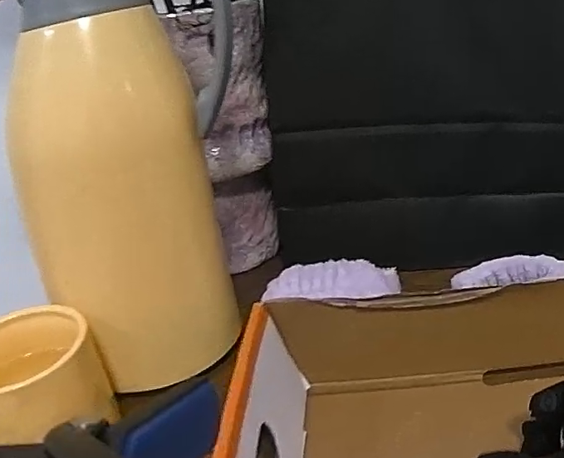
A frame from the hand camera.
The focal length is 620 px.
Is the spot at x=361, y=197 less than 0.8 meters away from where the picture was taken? Yes.
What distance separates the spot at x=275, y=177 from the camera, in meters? Depth: 0.529 meters.
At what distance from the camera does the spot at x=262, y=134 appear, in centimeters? Depth: 53.0 centimeters.
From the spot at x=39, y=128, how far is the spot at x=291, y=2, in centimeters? Straight line: 22.6 centimeters.
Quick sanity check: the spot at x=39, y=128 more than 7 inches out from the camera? Yes.
